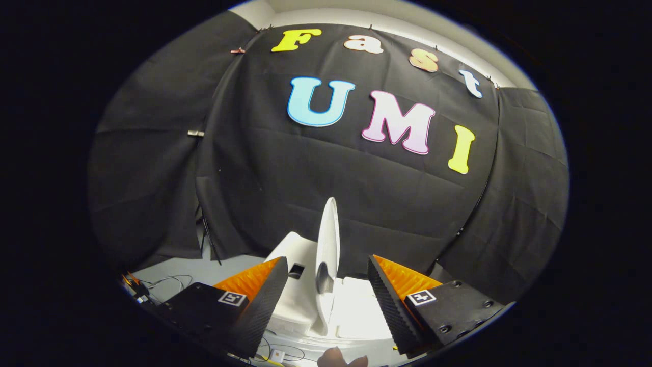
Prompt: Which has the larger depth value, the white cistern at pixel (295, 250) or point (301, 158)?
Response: point (301, 158)

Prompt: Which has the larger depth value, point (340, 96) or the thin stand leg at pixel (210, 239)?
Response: thin stand leg at pixel (210, 239)

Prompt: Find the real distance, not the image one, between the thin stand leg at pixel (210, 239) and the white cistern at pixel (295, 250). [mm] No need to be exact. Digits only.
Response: 804

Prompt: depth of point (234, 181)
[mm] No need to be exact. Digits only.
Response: 832

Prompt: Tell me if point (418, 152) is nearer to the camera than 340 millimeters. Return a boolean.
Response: False

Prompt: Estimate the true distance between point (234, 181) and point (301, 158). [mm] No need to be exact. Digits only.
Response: 424

